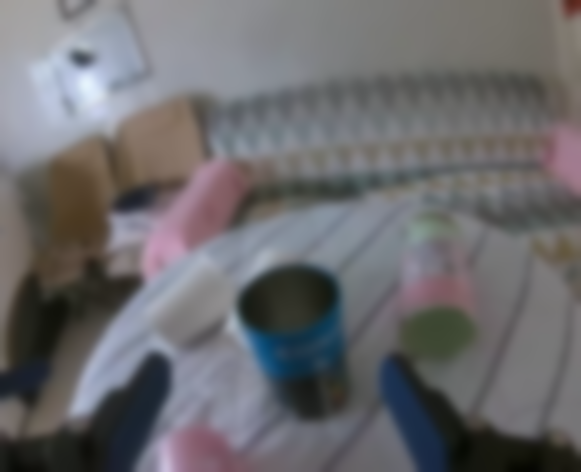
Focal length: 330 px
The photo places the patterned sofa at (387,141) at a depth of 1.251 metres.
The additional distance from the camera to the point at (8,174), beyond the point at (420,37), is 0.518 metres.
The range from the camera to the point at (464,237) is 0.363 metres.
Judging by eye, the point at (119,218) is 1.308 metres from the camera.
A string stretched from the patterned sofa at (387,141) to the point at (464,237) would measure 0.982 metres.
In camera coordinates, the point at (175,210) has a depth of 1.028 metres.
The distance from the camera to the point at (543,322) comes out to 0.235 metres.
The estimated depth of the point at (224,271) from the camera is 0.417 metres.
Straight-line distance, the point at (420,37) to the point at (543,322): 1.395 metres.
